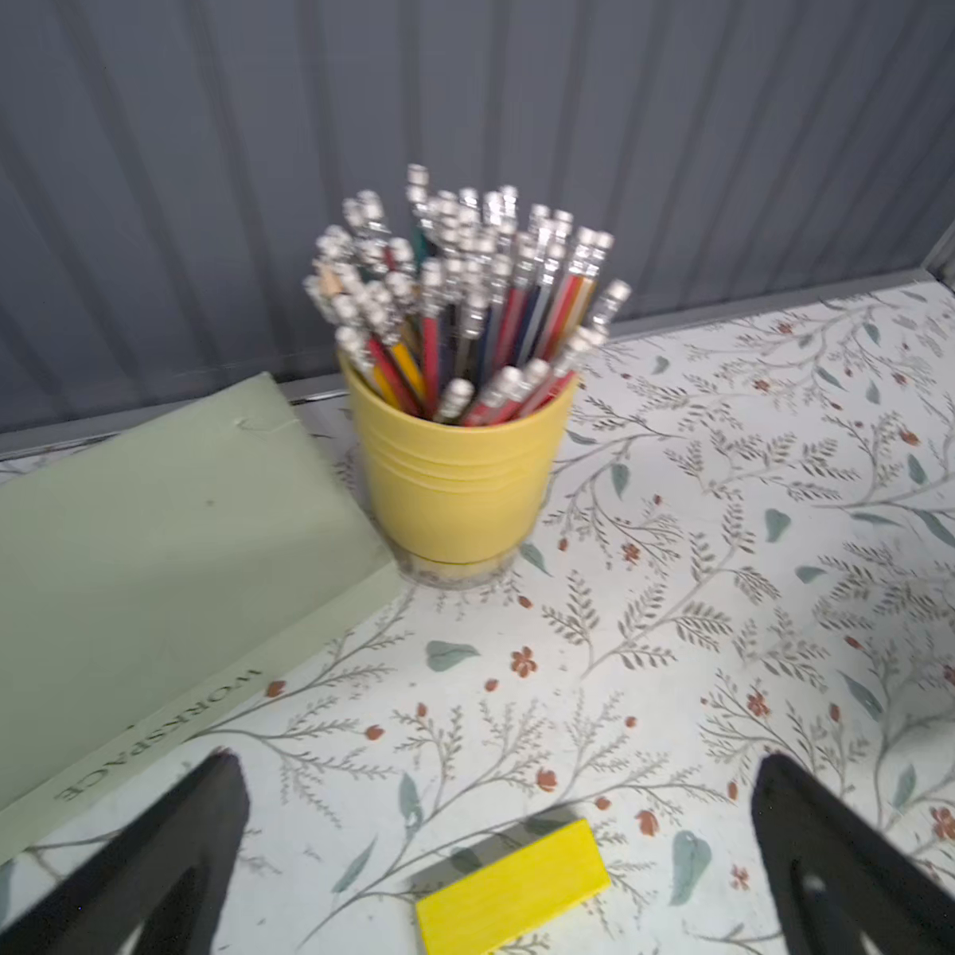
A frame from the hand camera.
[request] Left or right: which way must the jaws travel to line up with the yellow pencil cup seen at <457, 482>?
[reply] Left
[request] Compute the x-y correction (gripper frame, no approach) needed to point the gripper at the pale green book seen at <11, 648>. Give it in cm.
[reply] 24.1 centimetres left, 10.4 centimetres down
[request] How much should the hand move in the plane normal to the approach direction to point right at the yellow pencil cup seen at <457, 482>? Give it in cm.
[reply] 1.8 centimetres left, 2.7 centimetres down
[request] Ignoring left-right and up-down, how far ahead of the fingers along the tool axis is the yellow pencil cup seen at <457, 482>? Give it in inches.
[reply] 6.2 inches
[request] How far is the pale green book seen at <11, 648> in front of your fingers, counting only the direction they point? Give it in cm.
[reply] 13.8 centimetres
